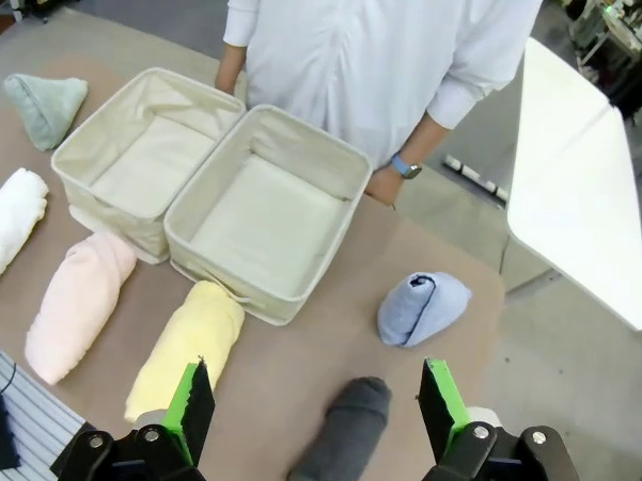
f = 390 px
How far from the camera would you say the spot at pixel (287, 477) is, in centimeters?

Depth: 50.0 cm.

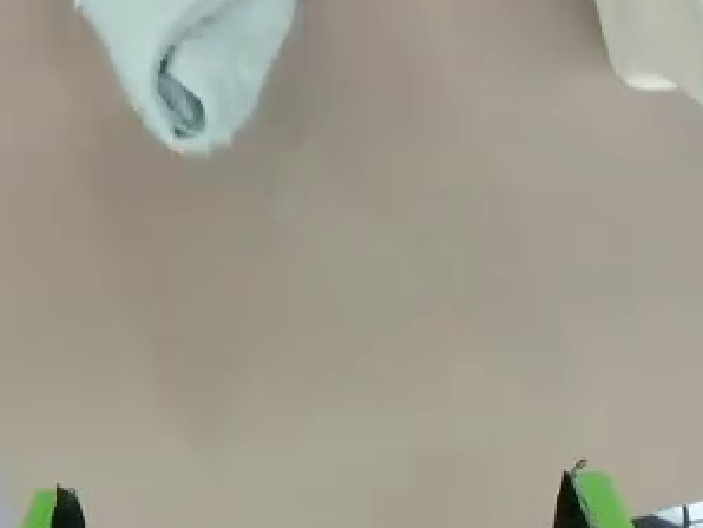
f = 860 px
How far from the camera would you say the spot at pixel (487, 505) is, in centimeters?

Depth: 50.2 cm.

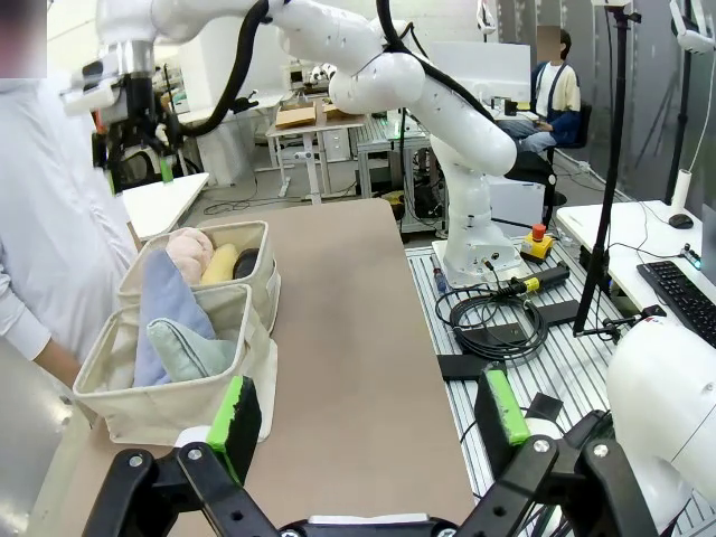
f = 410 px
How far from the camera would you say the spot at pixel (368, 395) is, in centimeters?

Depth: 60.0 cm.

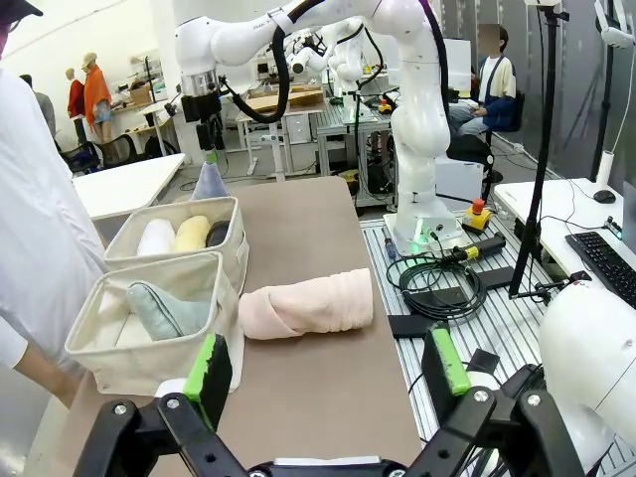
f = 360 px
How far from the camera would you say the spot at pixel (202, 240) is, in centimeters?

Depth: 81.3 cm.

